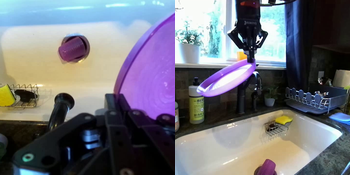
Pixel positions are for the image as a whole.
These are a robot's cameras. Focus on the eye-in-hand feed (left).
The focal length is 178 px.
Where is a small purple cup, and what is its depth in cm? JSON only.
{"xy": [72, 49], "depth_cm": 66.9}
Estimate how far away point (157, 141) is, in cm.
9.1
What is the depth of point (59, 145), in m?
0.094
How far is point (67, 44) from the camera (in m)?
0.669
